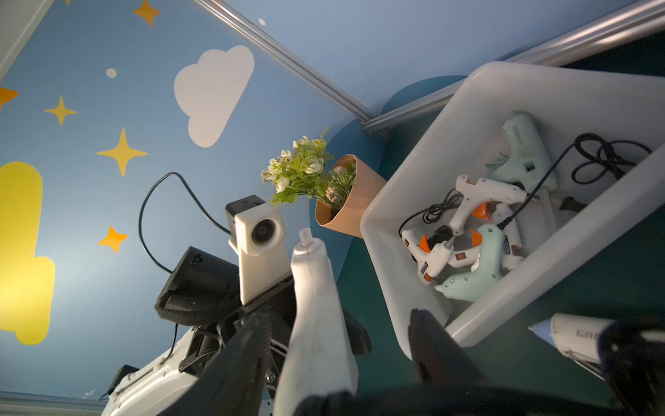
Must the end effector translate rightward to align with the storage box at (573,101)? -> Yes.
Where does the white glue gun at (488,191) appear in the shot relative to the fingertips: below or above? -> Above.
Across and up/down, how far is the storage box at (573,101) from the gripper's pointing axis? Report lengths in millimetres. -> Right 322 millimetres, up 55 millimetres.
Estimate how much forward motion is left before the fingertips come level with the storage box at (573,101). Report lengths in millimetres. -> 273 millimetres.
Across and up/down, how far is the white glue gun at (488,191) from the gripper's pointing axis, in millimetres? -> Right 262 millimetres, down 81 millimetres.
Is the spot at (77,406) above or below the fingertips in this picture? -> Below.
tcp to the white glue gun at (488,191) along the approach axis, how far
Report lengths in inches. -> 11.7 inches.
